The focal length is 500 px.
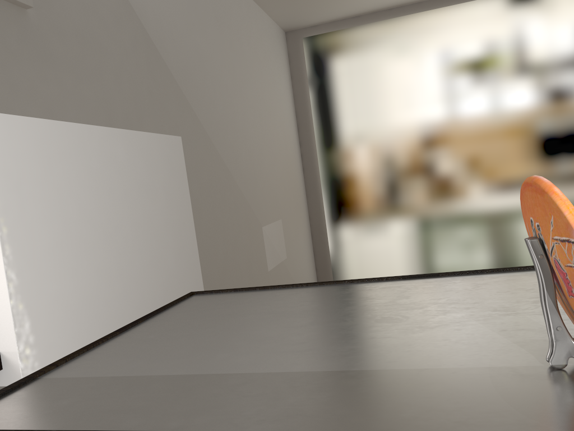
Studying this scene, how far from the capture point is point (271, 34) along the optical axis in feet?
13.2

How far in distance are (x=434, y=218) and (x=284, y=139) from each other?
1454 millimetres

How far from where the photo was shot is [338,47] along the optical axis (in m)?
4.35

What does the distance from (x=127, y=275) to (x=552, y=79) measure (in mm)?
3662

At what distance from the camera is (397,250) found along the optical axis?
14.3 feet

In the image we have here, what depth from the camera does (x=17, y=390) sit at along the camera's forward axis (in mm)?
641

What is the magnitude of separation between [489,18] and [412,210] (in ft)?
5.44

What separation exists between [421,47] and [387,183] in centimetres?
117

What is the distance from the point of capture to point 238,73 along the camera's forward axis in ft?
10.4

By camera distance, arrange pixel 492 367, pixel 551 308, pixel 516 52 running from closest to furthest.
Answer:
1. pixel 551 308
2. pixel 492 367
3. pixel 516 52

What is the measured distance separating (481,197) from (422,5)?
168 cm

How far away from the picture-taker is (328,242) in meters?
4.55

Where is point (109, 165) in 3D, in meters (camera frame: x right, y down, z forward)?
(-0.63, -0.18, 1.76)

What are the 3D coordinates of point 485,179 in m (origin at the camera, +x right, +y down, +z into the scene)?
(1.65, -0.30, 4.13)

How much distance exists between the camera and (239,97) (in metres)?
3.14

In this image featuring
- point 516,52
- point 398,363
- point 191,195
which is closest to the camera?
point 398,363

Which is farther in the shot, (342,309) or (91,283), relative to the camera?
(91,283)

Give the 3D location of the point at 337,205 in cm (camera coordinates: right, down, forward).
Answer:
(45, -9, 448)

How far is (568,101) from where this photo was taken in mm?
3913

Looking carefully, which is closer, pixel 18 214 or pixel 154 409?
pixel 154 409

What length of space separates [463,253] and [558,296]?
3.91 metres

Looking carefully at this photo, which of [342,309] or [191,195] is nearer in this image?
[342,309]

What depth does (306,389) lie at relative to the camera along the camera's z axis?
52 centimetres
